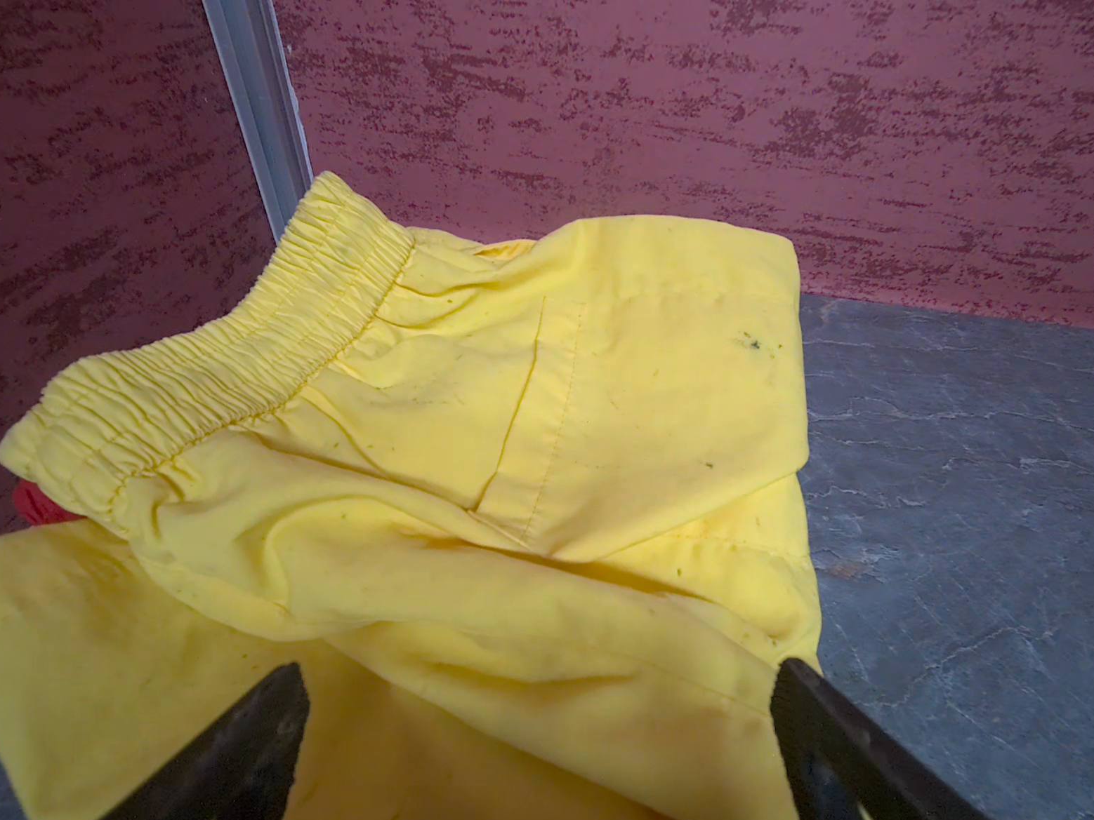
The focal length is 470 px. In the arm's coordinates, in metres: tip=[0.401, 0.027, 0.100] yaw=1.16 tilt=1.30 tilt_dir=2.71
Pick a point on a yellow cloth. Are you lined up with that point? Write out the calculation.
Yellow cloth: at (451, 475)
Where the gripper would land, going straight down: (523, 752)
Offset right in the picture ≈ -0.030 m
Offset up in the picture ≈ 0.095 m
Picture right, in the arm's axes = (cos(yaw), sin(yaw)) = (cos(1.16), sin(1.16)) = (0.399, 0.917)
Picture up, in the arm's axes = (-sin(yaw), cos(yaw)) = (-0.917, 0.399)
Move = offset right × picture right + offset up × picture up = -0.030 × (0.399, 0.917) + 0.095 × (-0.917, 0.399) = (-0.099, 0.010) m
Target = tip + move = (0.401, 0.027) + (-0.099, 0.010) = (0.302, 0.037) m
Distance to move = √((-0.099)² + 0.010²) = 0.100 m
Lined up (within 0.02 m)? 0.100 ≥ 0.02, so no
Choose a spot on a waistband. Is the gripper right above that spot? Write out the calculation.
Waistband: at (123, 410)
Where the gripper would land, going straight down: (523, 752)
Offset right in the picture ≈ -0.136 m
Offset up in the picture ≈ 0.084 m
Picture right, in the arm's axes = (cos(yaw), sin(yaw)) = (cos(1.16), sin(1.16)) = (0.399, 0.917)
Picture up, in the arm's axes = (-sin(yaw), cos(yaw)) = (-0.917, 0.399)
Move = offset right × picture right + offset up × picture up = -0.136 × (0.399, 0.917) + 0.084 × (-0.917, 0.399) = (-0.131, -0.091) m
Target = tip + move = (0.401, 0.027) + (-0.131, -0.091) = (0.270, -0.064) m
Distance to move = √((-0.131)² + (-0.091)²) = 0.160 m
Lined up (within 0.02 m)? 0.160 ≥ 0.02, so no
